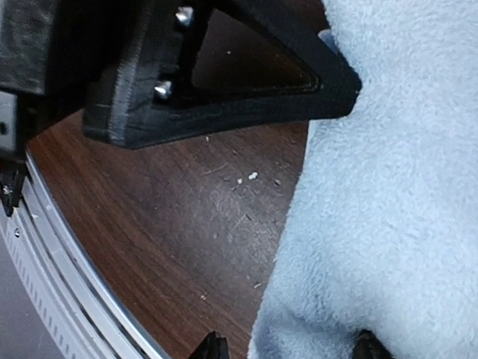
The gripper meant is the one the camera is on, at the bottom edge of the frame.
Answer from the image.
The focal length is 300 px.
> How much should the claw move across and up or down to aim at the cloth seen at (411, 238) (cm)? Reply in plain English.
3.8 centimetres to the right and 3.7 centimetres up, then it's aligned.
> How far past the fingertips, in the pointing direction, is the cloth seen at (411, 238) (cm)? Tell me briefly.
Approximately 1.1 centimetres.
